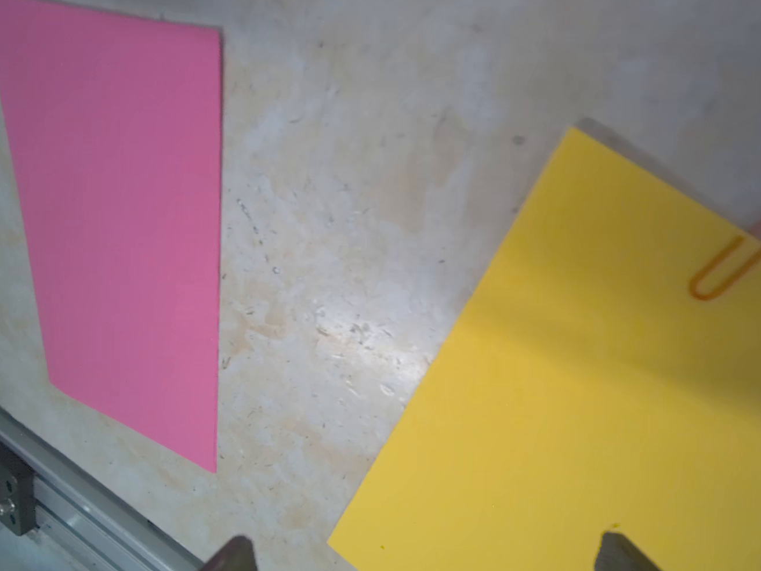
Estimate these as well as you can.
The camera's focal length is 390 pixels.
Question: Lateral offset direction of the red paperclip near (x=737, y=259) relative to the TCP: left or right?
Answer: Hmm, right.

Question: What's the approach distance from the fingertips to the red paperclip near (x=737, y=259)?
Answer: Still 47 mm.

